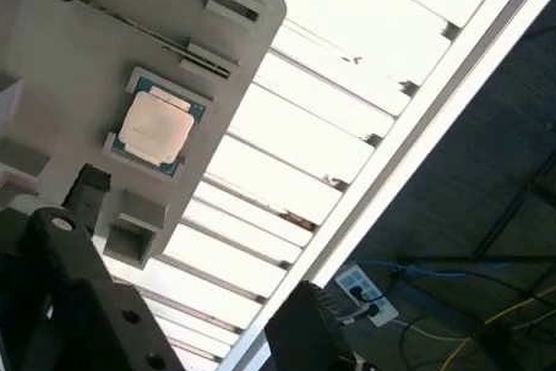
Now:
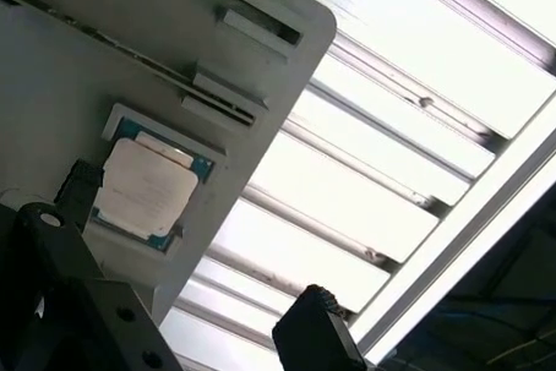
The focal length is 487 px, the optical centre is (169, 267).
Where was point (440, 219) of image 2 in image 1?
[375, 148]
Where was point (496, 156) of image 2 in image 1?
[411, 98]
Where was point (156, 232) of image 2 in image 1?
[165, 160]
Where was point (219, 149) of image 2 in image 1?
[208, 97]
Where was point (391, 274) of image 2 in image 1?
[342, 193]
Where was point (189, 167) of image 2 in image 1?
[187, 111]
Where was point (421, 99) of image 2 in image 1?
[355, 58]
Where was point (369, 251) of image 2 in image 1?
[326, 177]
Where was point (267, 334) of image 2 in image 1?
[252, 244]
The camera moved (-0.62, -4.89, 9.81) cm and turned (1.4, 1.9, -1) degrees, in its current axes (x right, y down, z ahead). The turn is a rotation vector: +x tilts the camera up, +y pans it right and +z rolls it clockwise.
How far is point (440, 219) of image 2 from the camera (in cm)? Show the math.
Match in image 1: (375, 148)
Lens distortion: small
Corrected for the turn = (375, 148) rotated by (-1.4, -1.9, 1) degrees = (357, 165)
Parallax in x = 357 − 440 = -83 px
Pixels from centre = 357 − 169 = 188 px
Depth = (focal length × move right − pixels from centre × move ahead) / parallax = (487 × (-0.62) − 188 × 9.81) / (-83) = (-301.94 − 1844.28) / (-83) = -2146.22 / (-83) = 25.9 cm
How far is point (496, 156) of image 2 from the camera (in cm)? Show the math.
Match in image 1: (411, 98)
Lens distortion: small
Corrected for the turn = (411, 98) rotated by (-1.4, -1.9, 1) degrees = (392, 118)
Parallax in x = 392 − 496 = -104 px
Pixels from centre = 392 − 169 = 223 px
Depth = (focal length × move right − pixels from centre × move ahead) / parallax = (487 × (-0.62) − 223 × 9.81) / (-104) = (-301.94 − 2187.63) / (-104) = -2489.57 / (-104) = 23.9 cm
